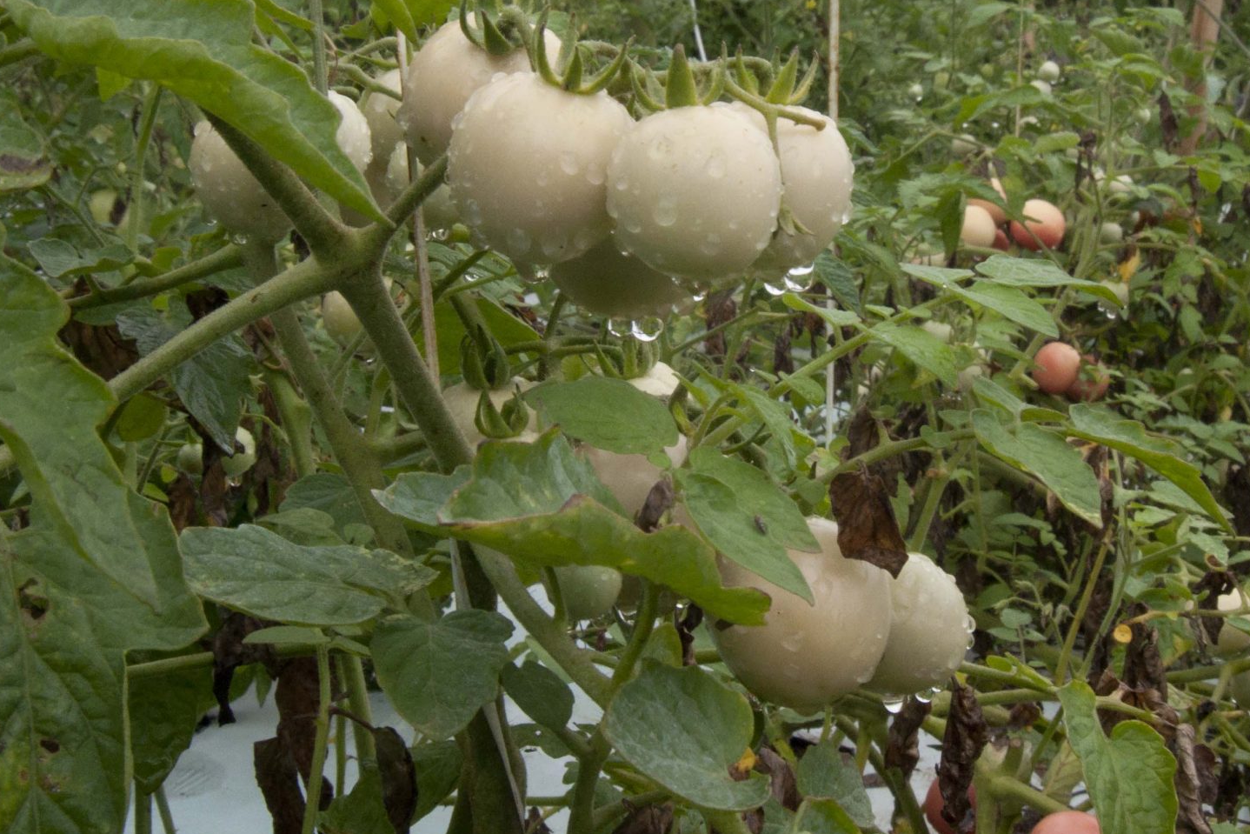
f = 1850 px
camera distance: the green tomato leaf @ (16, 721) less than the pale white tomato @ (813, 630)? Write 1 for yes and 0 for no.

1

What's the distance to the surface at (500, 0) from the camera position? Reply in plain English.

I'd estimate 57.9 cm.

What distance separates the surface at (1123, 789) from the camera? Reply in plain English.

60.8 cm from the camera.

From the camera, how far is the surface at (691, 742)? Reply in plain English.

Roughly 53.5 cm.

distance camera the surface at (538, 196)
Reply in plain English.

I'd say 52.8 cm.

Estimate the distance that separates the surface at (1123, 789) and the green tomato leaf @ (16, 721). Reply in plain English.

About 34.1 cm apart.

